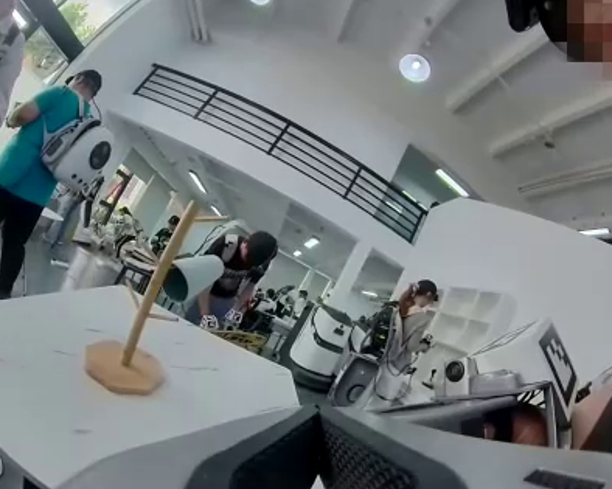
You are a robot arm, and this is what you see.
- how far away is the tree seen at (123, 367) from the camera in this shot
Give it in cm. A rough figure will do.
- 33 centimetres
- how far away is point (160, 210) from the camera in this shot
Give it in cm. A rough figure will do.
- 529 centimetres
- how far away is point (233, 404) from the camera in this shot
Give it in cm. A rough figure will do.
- 42 centimetres
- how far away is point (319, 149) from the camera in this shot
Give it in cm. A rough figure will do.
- 398 centimetres
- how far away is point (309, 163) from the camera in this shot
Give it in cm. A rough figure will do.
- 396 centimetres
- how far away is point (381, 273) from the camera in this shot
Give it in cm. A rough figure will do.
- 416 centimetres
